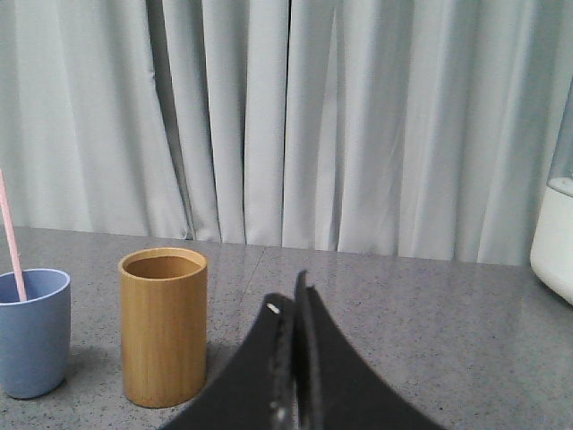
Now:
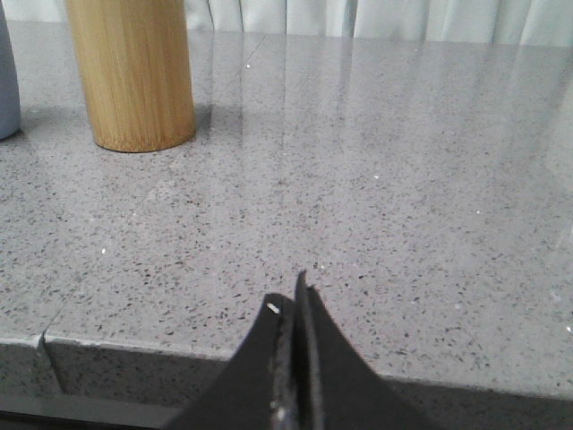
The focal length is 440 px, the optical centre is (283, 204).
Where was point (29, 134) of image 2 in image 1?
[71, 384]
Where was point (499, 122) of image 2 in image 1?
[454, 366]
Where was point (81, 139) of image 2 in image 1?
[114, 390]
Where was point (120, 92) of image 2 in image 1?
[152, 363]
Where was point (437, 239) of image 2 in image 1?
out of view
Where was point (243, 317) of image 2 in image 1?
out of view
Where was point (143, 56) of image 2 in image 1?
[173, 338]
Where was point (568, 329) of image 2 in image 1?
out of view
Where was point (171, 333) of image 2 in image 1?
out of view
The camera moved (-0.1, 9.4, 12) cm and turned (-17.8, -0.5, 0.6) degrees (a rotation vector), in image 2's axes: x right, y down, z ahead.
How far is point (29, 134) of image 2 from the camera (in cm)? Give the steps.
Same point in image 1: (71, 384)
Lens distortion: small
With the camera's turn undone = (71, 384) rotated by (17.8, 0.5, -0.6) degrees = (92, 240)
Disparity in y = 240 − 134 = 106 px
Pixels from centre = 240 − 204 = 36 px
Depth = (focal length × move down − pixels from centre × move ahead) / disparity = (440 × 9.4 − 36 × 12) / 106 = (4136 − 432) / 106 = 3704 / 106 = 34.9 cm
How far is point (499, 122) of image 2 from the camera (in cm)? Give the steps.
Same point in image 1: (454, 366)
Lens distortion: small
With the camera's turn undone = (454, 366) rotated by (17.8, 0.5, -0.6) degrees = (449, 221)
Disparity in y = 221 − 122 = 99 px
Pixels from centre = 221 − 204 = 17 px
Depth = (focal length × move down − pixels from centre × move ahead) / disparity = (440 × 9.4 − 17 × 12) / 99 = (4136 − 204) / 99 = 3932 / 99 = 39.7 cm
